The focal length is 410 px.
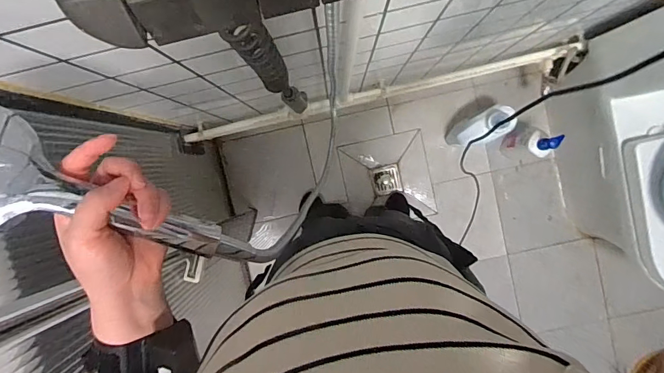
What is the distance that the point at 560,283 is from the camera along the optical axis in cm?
133.9

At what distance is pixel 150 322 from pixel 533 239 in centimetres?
130.8

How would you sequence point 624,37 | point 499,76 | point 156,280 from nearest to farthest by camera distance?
point 156,280 → point 624,37 → point 499,76

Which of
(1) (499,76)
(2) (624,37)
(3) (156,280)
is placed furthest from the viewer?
(1) (499,76)

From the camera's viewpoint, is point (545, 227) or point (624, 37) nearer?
point (624, 37)

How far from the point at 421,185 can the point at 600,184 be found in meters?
0.50

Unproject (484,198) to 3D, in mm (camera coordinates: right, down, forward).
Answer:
(514, 42, 1375)

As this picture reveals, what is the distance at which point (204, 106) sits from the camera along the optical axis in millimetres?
947

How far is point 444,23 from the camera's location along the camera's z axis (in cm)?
81.2

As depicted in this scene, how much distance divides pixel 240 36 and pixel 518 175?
47.97 inches

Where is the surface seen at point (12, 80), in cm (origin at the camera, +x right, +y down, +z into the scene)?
(-38.8, -12.9, 49.8)

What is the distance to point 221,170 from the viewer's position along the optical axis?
1.31 meters

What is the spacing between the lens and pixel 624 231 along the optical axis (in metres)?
1.03

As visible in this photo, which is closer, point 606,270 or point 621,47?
point 621,47

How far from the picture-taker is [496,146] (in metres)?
1.33

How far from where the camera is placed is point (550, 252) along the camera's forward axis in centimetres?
135.1

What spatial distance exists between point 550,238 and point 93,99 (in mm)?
1340

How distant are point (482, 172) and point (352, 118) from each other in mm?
468

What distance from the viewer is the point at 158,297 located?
0.34 m

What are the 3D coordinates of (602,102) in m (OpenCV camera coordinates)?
(0.676, -0.209, 1.023)

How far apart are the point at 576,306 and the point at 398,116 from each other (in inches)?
33.17

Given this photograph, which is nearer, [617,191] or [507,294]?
[617,191]

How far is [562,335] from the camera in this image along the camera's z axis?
131.7 centimetres
